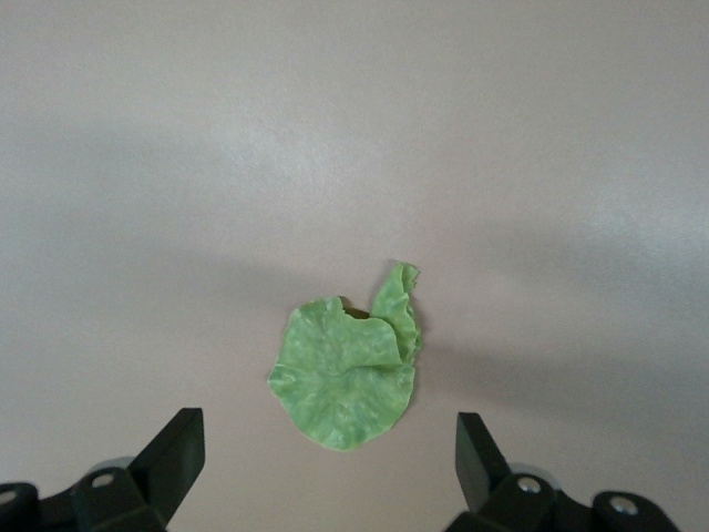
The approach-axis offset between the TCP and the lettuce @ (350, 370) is 14.6 cm.
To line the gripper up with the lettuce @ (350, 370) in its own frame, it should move 0.5 cm to the right and 2.3 cm down.
